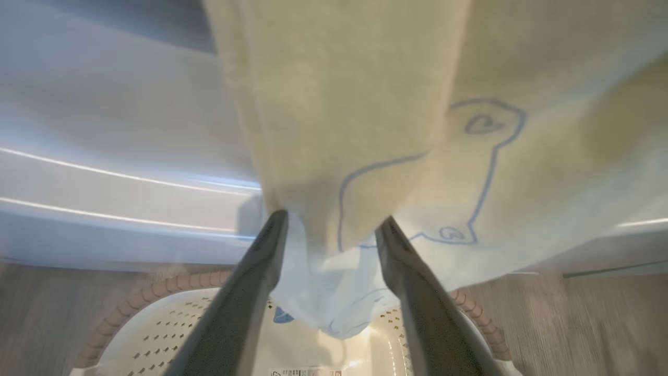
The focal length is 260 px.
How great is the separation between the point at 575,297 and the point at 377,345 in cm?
37.3

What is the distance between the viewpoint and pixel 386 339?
0.853ft

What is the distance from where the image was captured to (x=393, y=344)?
0.257 m

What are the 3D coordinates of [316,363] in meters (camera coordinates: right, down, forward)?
(-0.017, 0.176, 0.244)

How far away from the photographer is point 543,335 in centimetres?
35.2

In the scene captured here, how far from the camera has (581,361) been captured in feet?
1.157

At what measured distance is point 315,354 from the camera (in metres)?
0.248

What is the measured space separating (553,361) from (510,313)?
9.2cm

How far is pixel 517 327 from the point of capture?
34.7cm

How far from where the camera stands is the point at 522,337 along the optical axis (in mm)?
343

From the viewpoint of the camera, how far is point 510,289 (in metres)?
0.366

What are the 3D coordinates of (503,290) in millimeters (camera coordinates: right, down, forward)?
(246, 157, 364)

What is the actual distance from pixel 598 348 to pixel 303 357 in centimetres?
46.7
